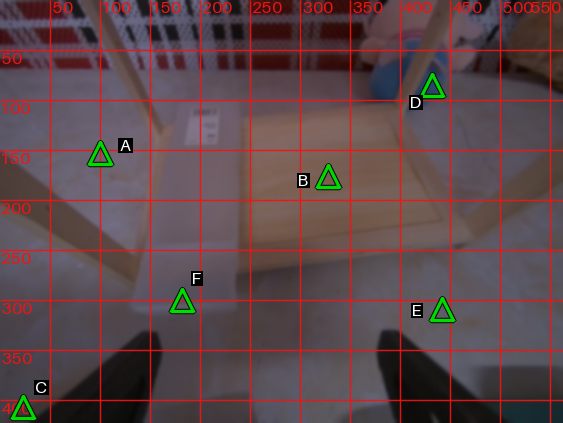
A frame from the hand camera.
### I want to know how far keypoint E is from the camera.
approx. 21.4 cm

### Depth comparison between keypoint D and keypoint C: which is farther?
keypoint D

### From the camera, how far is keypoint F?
approx. 16.0 cm

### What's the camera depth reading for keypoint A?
approx. 28.7 cm

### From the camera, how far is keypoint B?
approx. 25.4 cm

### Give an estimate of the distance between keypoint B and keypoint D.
approx. 18.1 cm

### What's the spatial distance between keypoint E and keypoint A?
approx. 40.4 cm

